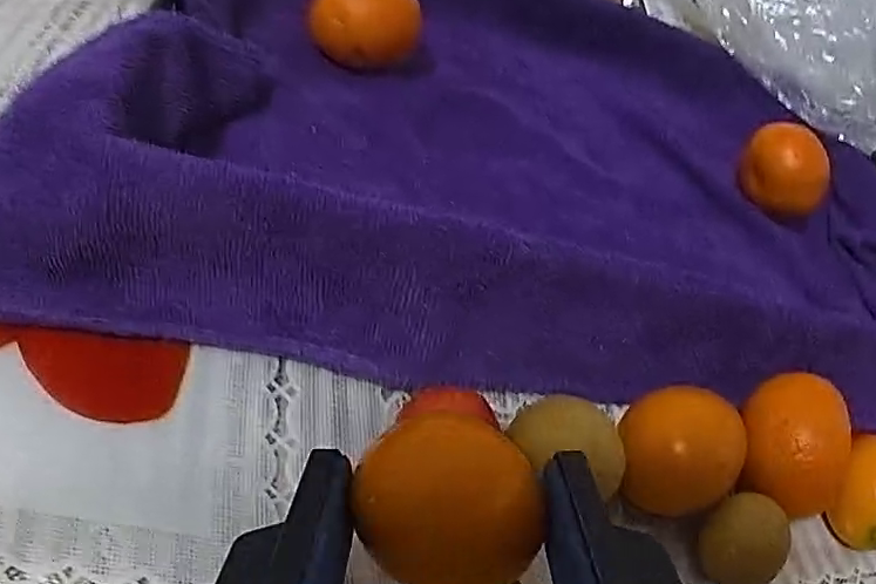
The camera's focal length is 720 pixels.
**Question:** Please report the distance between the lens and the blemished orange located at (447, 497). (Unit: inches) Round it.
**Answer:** 4 in

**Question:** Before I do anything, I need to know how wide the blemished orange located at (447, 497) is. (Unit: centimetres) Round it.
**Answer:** 3 cm

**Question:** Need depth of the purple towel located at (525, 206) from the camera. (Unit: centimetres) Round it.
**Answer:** 23 cm

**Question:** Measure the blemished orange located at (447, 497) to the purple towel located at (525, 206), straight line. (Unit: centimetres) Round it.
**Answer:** 14 cm

